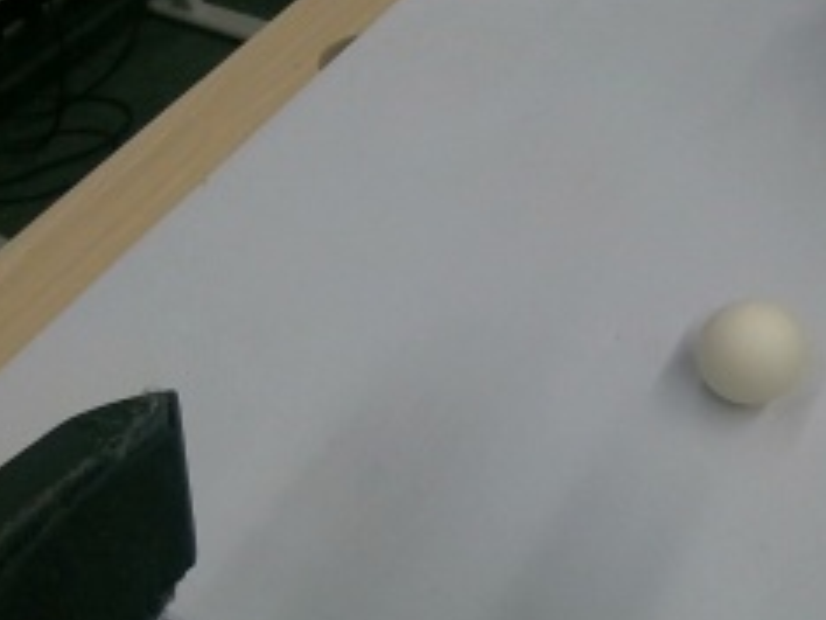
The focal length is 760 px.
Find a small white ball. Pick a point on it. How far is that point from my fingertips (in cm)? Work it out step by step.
Where the fingertips would meet: pixel (558, 418), depth ≈ 11.4 cm
Small white ball: pixel (754, 348), depth ≈ 27.7 cm
Ahead = object depth − fingertip depth = 27.7 − 11.4 = 16.3 cm
Right of the fingertips ≈ 8.5 cm
Down from the fingertips ≈ -1.5 cm
Total distance = √(ahead² + right² + down²) = √(16.3² + 8.5² + (-1.5)²) = 18.4 cm
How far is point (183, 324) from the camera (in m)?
0.365
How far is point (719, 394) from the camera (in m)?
0.292
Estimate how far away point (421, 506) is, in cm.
29.7
